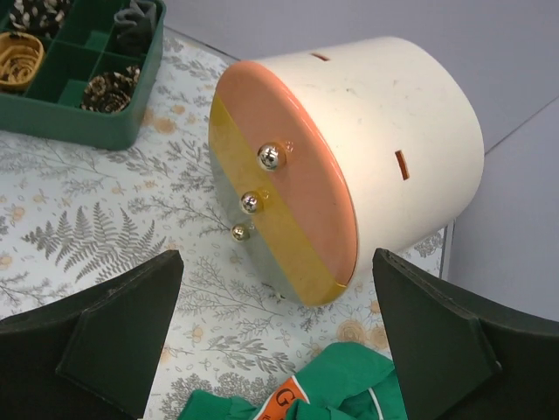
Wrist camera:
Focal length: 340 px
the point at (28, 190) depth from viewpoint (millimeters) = 416
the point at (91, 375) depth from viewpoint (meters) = 0.079
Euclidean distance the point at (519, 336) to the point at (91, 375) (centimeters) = 8.9
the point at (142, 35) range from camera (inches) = 17.9
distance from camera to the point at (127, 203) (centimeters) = 44.0
